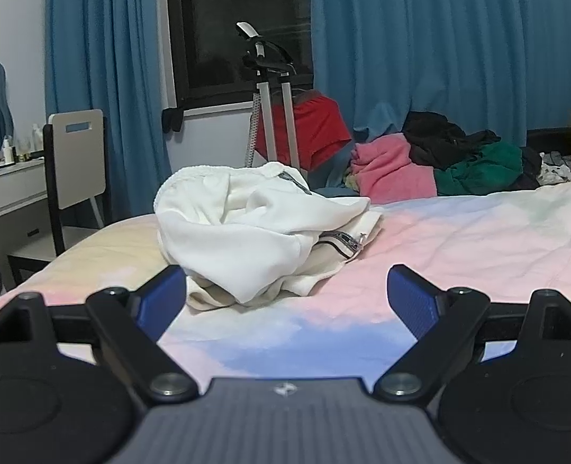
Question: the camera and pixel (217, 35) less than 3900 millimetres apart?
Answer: yep

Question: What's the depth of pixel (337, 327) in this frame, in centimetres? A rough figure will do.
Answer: It's 45 centimetres away.

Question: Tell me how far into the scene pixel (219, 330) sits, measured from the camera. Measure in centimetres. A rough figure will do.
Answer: The camera is 46 centimetres from pixel (219, 330).

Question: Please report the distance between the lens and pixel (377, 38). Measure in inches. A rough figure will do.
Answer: Roughly 67 inches.

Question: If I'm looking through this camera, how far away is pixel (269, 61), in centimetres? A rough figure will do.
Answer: It's about 132 centimetres away.

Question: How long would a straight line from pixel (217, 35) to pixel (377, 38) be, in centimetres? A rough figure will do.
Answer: Roughly 88 centimetres.

